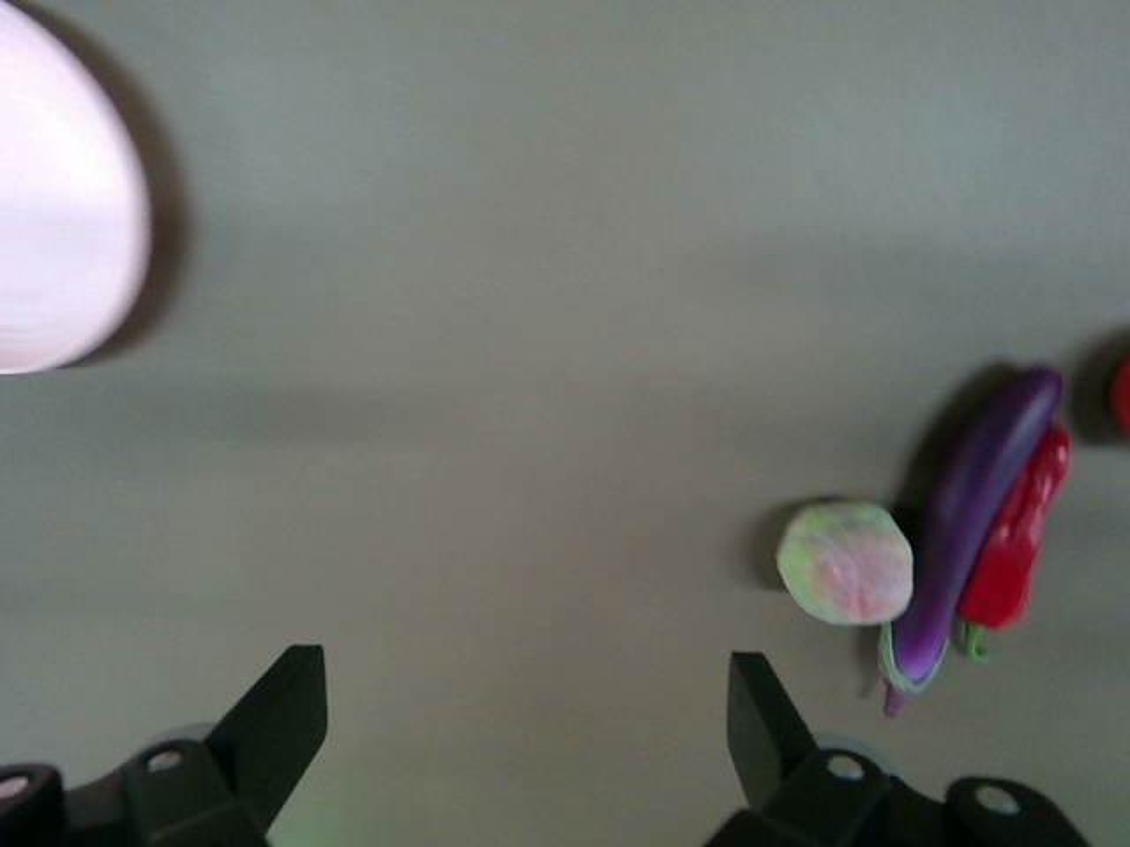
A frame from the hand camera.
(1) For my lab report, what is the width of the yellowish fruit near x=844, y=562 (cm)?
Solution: About 7.8 cm, judging by the image.
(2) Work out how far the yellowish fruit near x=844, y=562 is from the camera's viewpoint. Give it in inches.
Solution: The depth is 15.8 in.
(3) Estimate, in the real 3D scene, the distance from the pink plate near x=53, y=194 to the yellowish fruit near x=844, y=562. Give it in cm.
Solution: The distance is about 49.0 cm.
